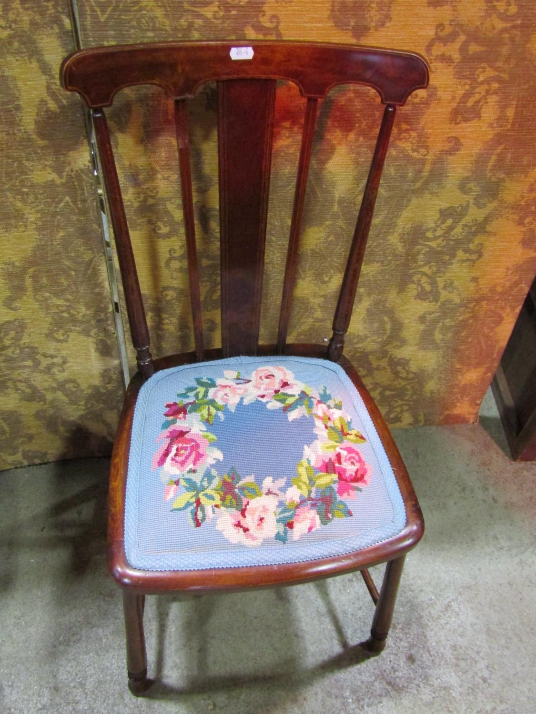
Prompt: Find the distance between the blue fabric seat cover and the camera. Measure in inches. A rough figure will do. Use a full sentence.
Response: The depth of the blue fabric seat cover is 43 inches.

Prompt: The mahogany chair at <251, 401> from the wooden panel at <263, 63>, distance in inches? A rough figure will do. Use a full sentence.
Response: Measured in 3D, the distance from the mahogany chair at <251, 401> to the wooden panel at <263, 63> is 17 inches.

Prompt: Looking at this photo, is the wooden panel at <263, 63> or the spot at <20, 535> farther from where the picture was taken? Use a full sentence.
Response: Seen from the camera, of the wooden panel at <263, 63> and the spot at <20, 535> the further one is the spot at <20, 535>.

